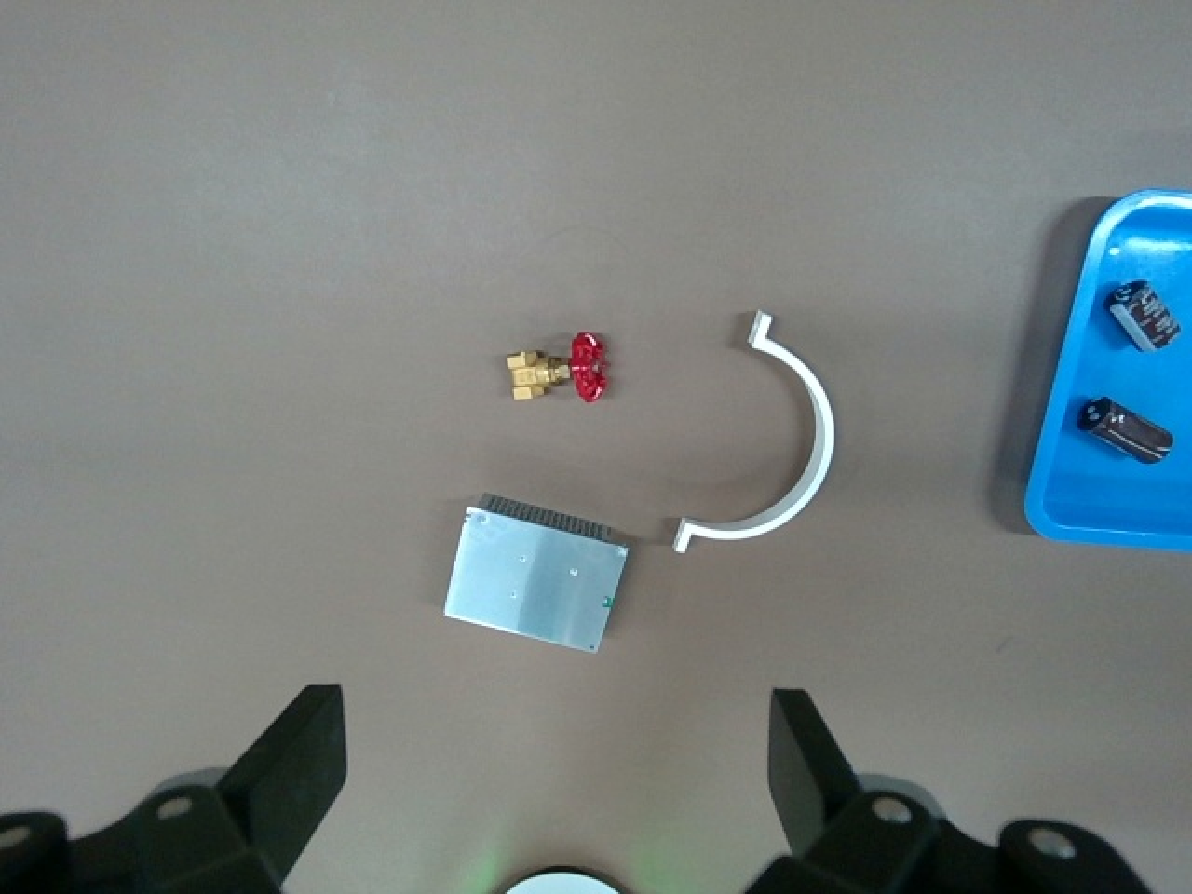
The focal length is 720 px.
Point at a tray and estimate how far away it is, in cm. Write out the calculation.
Location: (1090, 494)
Edge pixels: (1109, 209), (1109, 544)
Size in pixels = 544 - 209 = 335 px
True size: about 25.5 cm
Distance from the camera = focal length * true size / size in pixels = 720 * 25.5 / 335 = 54.8 cm
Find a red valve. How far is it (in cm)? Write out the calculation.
Location: (585, 364)
Edge pixels: (586, 332), (590, 400)
Size in pixels = sqrt((590 - 586)^2 + (400 - 332)^2) = 68 px
True size: about 5.0 cm
Distance from the camera = focal length * true size / size in pixels = 720 * 5.0 / 68 = 52.9 cm
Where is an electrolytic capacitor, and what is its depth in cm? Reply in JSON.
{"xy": [1137, 436], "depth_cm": 54.5}
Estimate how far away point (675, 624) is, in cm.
62.6
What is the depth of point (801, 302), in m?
0.55
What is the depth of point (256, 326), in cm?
56.4
